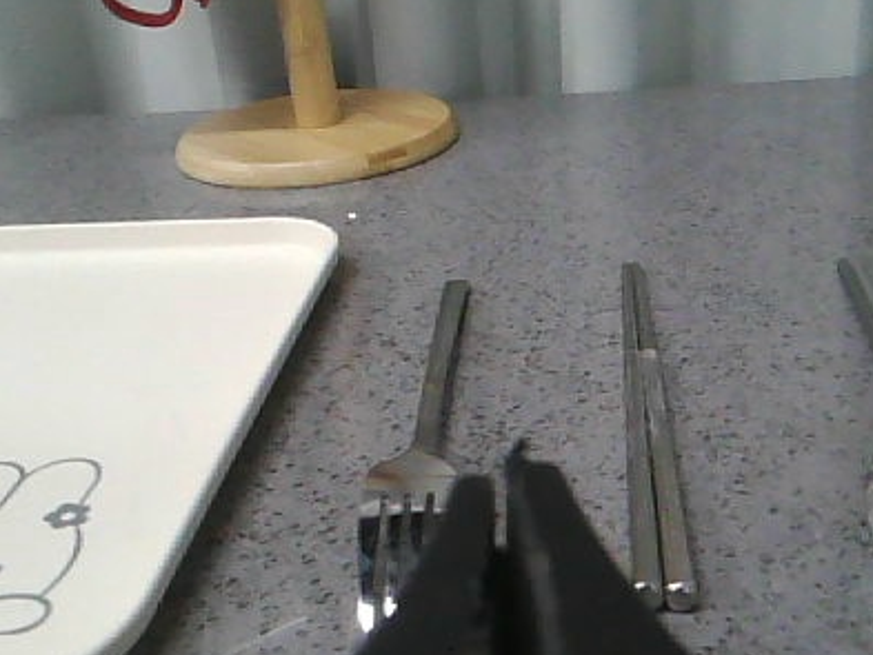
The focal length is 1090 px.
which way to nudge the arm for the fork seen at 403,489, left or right left
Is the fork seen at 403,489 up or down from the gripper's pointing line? down
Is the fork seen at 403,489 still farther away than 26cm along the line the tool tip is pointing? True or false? false
